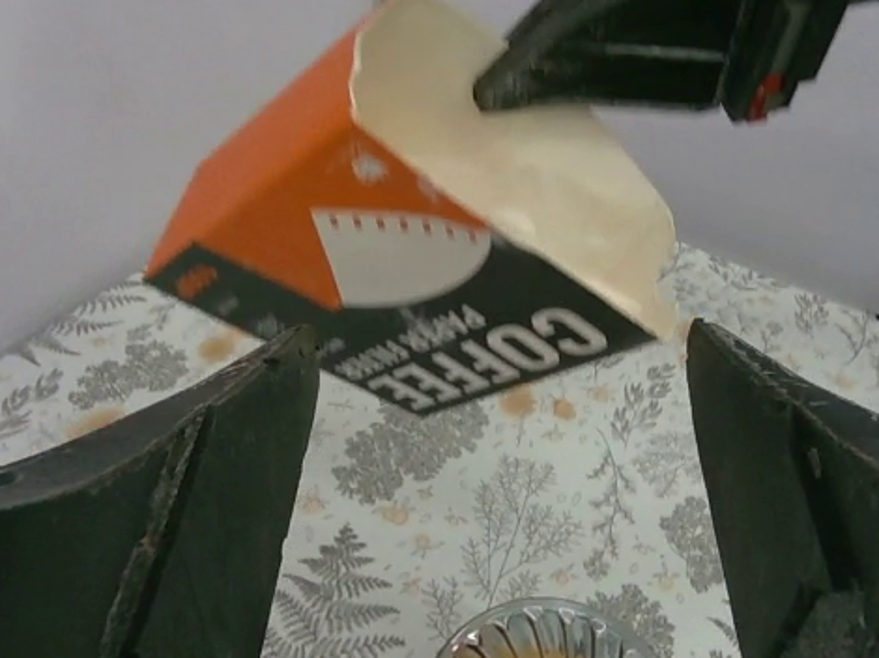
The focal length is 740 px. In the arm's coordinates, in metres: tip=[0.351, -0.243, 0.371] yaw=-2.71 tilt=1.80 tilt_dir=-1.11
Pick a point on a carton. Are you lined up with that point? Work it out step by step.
Carton: at (468, 257)
Going straight down, the gripper lands: below the image
Error right in the image: about -0.007 m
Error up in the image: about 0.065 m
Image right, in the arm's axes = (cos(yaw), sin(yaw)) = (cos(-2.71), sin(-2.71)) = (-0.908, -0.418)
Image up, in the arm's axes = (-sin(yaw), cos(yaw)) = (0.418, -0.908)
Move = error right * image right + error up * image up = -0.007 * (-0.908, -0.418) + 0.065 * (0.418, -0.908) = (0.034, -0.056) m
New position = tip + move = (0.351, -0.243) + (0.034, -0.056) = (0.385, -0.299) m
Length of the move = sqrt(0.034^2 + (-0.056)^2) = 0.066 m
Lined up (within 0.02 m)? 0.066 >= 0.02, so no
